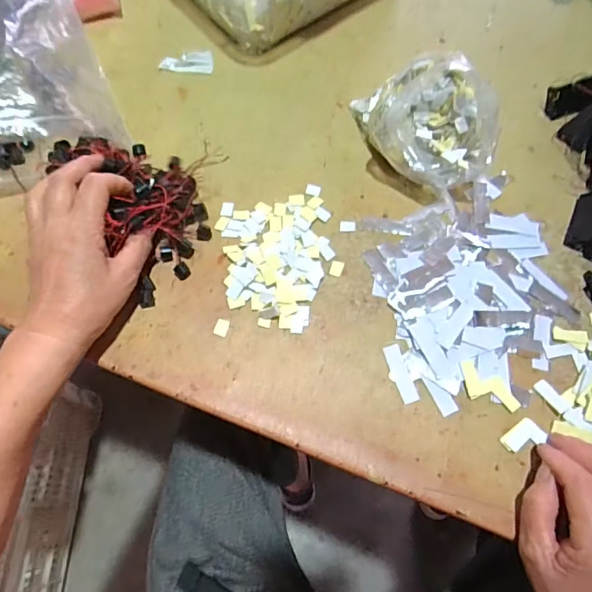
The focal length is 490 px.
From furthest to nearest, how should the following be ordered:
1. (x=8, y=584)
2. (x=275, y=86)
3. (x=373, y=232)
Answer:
1. (x=8, y=584)
2. (x=275, y=86)
3. (x=373, y=232)

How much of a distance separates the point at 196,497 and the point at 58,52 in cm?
46.2

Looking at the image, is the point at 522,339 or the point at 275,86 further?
the point at 275,86

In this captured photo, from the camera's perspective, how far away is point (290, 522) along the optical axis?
1002 mm

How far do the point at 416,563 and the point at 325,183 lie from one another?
83.5cm

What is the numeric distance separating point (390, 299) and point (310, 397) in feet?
0.35

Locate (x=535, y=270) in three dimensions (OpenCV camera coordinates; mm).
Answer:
(210, -22, 426)

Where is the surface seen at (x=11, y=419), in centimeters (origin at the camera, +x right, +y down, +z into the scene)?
(-18.5, 8.0, 31.6)

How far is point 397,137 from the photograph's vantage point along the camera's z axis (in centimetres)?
42.1

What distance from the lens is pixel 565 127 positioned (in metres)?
0.48

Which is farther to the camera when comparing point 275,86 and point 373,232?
point 275,86

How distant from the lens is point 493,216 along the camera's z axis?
44.7 cm

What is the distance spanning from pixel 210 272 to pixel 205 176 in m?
0.10

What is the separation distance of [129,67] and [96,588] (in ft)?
3.15

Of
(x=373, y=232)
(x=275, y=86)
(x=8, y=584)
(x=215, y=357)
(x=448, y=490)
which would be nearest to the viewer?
(x=448, y=490)

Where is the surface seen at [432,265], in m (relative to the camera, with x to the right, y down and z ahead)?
(0.119, -0.027, 0.422)

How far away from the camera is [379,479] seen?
35.3cm

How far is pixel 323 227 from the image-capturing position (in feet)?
1.44

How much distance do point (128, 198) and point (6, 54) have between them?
0.15m

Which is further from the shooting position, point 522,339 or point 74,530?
point 74,530

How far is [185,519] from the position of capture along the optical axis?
1.722 ft

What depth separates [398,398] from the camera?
1.244 ft

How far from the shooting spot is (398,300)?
0.41 m
